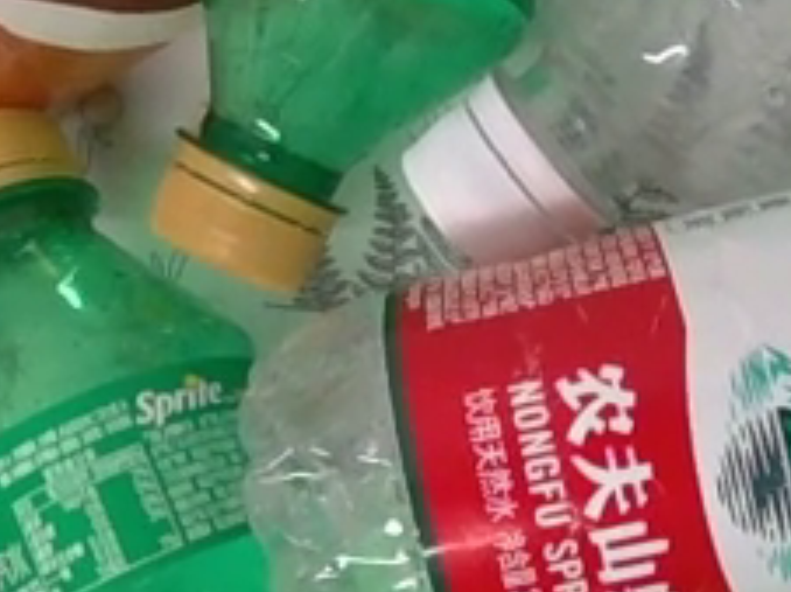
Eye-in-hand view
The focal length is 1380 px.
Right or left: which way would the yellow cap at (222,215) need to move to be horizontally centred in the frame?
Right
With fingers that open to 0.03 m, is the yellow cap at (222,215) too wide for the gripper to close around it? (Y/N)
N
